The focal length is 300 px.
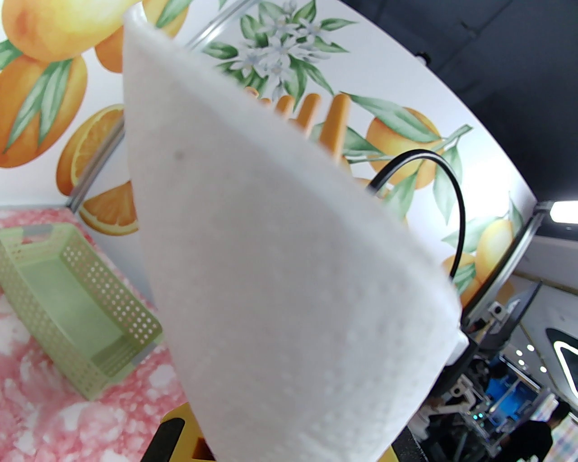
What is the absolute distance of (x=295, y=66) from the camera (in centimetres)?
67.2

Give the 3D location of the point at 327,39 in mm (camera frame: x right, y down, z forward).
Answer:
(119, -498, 661)

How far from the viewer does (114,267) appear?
66.0cm

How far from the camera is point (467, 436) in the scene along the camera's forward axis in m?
2.277

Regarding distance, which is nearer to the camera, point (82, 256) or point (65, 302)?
point (65, 302)

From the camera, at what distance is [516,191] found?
66.6 cm

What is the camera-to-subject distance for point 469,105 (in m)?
2.907

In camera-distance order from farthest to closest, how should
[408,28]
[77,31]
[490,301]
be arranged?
[408,28], [490,301], [77,31]

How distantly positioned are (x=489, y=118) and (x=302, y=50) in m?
3.355

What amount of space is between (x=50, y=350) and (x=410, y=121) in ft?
2.835

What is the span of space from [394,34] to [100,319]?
3.894 meters

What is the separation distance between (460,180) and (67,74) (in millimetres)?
926

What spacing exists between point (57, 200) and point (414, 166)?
925mm

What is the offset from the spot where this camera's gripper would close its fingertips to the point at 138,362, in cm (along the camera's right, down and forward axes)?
(-20.0, 14.2, 28.1)

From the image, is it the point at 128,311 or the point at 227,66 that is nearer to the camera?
the point at 128,311

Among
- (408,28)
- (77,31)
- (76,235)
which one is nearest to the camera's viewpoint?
(77,31)

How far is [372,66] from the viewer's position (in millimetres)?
663

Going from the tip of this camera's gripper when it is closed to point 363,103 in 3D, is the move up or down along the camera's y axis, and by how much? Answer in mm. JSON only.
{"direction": "up", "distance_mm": 358}

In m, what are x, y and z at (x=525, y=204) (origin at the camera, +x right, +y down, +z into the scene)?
(0.722, -0.082, 0.667)

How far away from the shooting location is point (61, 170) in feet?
1.915

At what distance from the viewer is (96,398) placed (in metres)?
0.327

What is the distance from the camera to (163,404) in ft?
1.404

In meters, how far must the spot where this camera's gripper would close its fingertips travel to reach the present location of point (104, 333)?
0.498

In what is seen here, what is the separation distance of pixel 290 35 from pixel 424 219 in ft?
1.901

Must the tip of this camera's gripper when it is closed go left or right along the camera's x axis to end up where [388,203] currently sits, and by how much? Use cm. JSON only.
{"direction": "right", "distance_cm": 25.9}

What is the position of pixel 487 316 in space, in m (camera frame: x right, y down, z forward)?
(0.567, 0.232, 0.660)

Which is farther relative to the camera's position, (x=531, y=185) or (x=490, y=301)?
(x=531, y=185)
